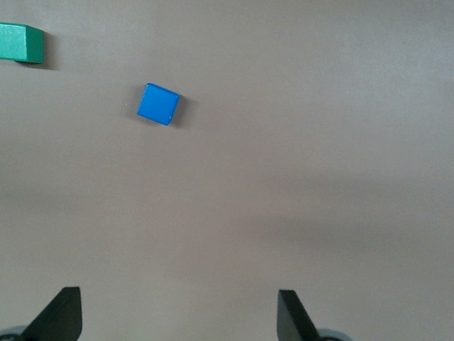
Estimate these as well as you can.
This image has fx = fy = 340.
how far to the blue cube @ column 158, row 106 from gripper tips in each direction
[m] Roughly is fine. Answer in a sentence. To bring the fingertips to the blue cube @ column 158, row 106, the gripper must move 0.06 meters left, 0.12 meters up and 0.36 meters forward.
